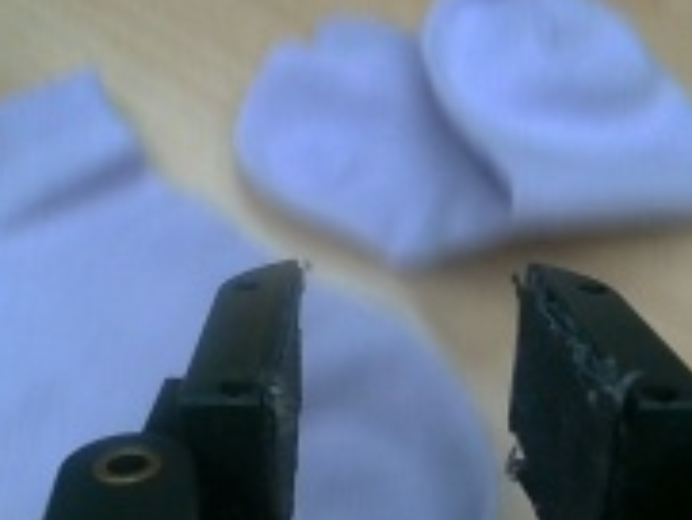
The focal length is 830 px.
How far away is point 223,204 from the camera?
204mm

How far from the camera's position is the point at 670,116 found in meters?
0.209

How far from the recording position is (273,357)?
82 mm

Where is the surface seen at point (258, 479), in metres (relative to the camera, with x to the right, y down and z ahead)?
(-0.008, 0.020, 0.075)

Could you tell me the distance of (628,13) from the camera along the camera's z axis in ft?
0.821

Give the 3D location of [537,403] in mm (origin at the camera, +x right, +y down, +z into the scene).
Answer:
(22, 16, 94)

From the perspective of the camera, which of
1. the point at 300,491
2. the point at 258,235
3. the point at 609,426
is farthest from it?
the point at 258,235

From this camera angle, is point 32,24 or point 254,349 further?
point 32,24

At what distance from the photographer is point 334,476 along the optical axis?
164 mm

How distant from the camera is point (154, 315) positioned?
0.181m

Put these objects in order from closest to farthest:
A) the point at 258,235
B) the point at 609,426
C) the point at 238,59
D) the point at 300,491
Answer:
the point at 609,426
the point at 300,491
the point at 258,235
the point at 238,59

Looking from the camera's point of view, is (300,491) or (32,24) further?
(32,24)

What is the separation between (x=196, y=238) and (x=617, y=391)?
0.436 feet

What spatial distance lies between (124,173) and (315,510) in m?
0.092

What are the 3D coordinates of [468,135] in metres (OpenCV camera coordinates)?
(0.029, -0.029, 0.198)

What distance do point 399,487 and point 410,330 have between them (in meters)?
0.036

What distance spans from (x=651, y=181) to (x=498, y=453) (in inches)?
3.06

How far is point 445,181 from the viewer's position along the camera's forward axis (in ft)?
0.684

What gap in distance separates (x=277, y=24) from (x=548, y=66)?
0.080m

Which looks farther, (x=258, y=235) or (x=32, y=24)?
(x=32, y=24)

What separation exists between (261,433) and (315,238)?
0.126 m

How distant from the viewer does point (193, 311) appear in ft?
0.598

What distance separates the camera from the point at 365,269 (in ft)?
0.639
